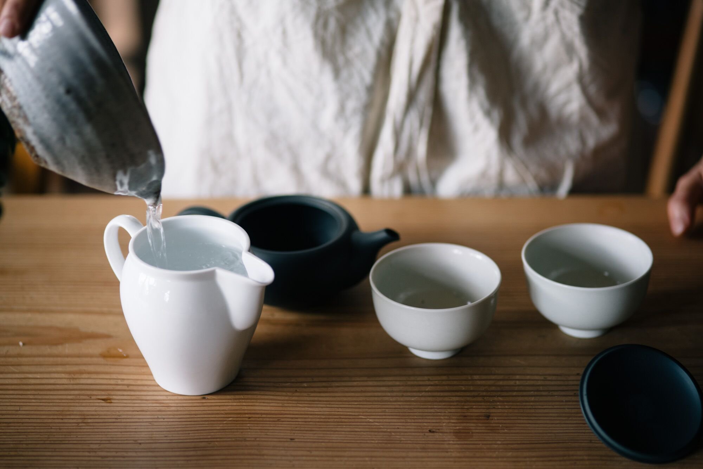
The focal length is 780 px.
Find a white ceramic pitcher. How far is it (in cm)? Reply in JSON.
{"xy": [188, 303], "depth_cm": 44.4}
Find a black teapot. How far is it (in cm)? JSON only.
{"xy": [305, 246], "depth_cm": 59.1}
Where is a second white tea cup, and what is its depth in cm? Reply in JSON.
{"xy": [435, 296], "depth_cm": 54.8}
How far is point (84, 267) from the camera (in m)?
0.614
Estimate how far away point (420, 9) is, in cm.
65.0
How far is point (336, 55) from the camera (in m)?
0.678
